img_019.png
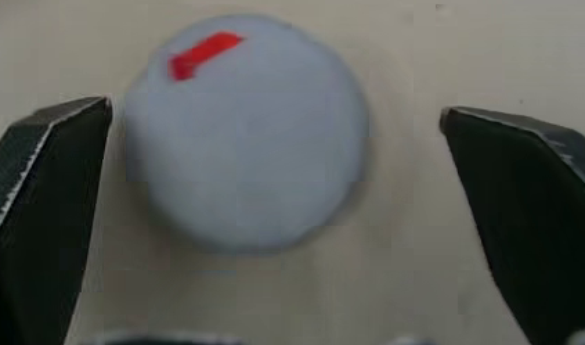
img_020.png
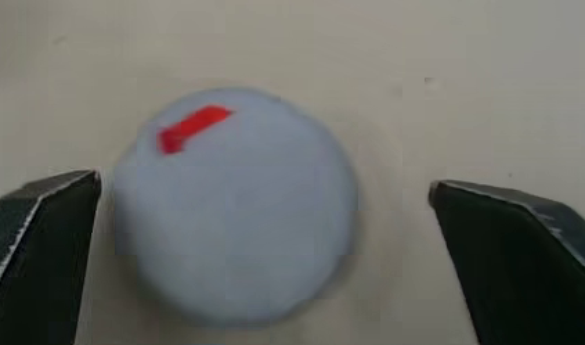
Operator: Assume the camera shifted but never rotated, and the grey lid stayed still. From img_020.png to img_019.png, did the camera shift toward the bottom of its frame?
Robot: yes
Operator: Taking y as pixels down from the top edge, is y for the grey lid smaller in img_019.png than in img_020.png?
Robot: yes
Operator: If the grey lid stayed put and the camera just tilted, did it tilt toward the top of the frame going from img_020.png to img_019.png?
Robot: no
